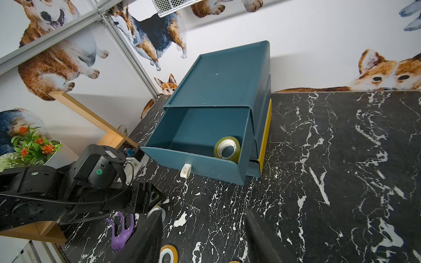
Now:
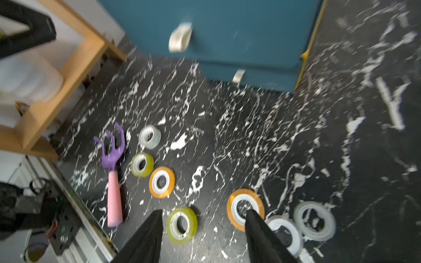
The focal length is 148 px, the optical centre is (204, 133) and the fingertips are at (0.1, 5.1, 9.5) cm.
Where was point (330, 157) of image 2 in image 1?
[290, 228]
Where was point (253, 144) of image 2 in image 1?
[238, 220]
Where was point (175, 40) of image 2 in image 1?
[183, 173]
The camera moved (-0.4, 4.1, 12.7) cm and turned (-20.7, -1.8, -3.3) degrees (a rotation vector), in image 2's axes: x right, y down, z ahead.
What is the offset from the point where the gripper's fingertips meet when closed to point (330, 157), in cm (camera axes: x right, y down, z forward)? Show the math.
Match in image 1: (290, 228)
Lens distortion: small
Without the rotation = (290, 228) rotated by (20.7, 1.8, 3.3) degrees = (280, 169)
Parallax in x = 280 − 330 = -50 px
Pixels from centre = 280 − 204 = 76 px
Depth = (focal length × move right − pixels from centre × move ahead) / parallax = (148 × (-0.4) − 76 × 12.7) / (-50) = (-59.2 − 965.2) / (-50) = -1024.4 / (-50) = 20.5 cm
Right of the camera ≈ 17.7 cm
Down from the camera ≈ 3.1 cm
Offset = (right, down, depth) − fingertips = (17.7, 3.1, 20.5) − (0.1, 5.1, 9.5) = (17.6, -2.0, 11.0) cm
Between the fingers? no
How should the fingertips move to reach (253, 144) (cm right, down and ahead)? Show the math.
Match in image 1: (238, 220)
Lens distortion: small
Without the rotation = (238, 220) rotated by (20.7, 1.8, 3.3) degrees = (235, 160)
Parallax in x = 235 − 253 = -18 px
Pixels from centre = 235 − 204 = 31 px
Depth = (focal length × move right − pixels from centre × move ahead) / parallax = (148 × (-0.4) − 31 × 12.7) / (-18) = (-59.2 − 393.7) / (-18) = -452.9 / (-18) = 25.2 cm
Right of the camera = (x − centre x) × depth / focal length = (253 − 204) × 25.2 / 148 = 8.3 cm
Down from the camera = (y − centre y) × depth / focal length = (144 − 133) × 25.2 / 148 = 1.9 cm
Offset = (right, down, depth) − fingertips = (8.3, 1.9, 25.2) − (0.1, 5.1, 9.5) = (8.2, -3.2, 15.7) cm
Between the fingers? no
